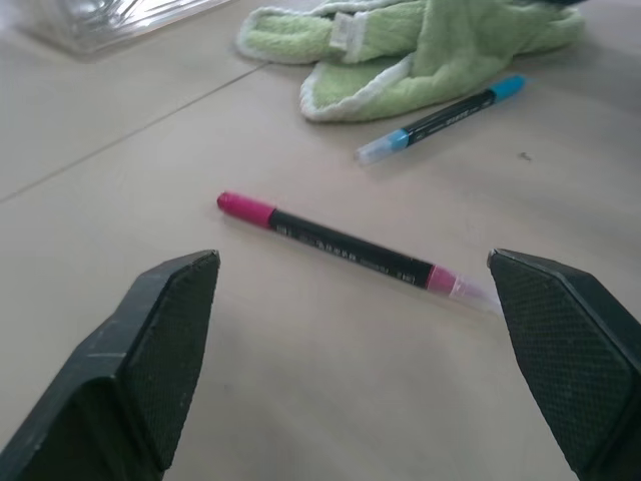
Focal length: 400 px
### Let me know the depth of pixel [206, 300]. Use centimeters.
9.1cm or so.

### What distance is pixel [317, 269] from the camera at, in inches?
I'd say 6.9in.

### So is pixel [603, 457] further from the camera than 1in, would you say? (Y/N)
Y.

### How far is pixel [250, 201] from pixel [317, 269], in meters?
Estimated: 0.051m.

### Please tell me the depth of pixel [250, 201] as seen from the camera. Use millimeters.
About 197mm.

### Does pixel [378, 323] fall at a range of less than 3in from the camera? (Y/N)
N.

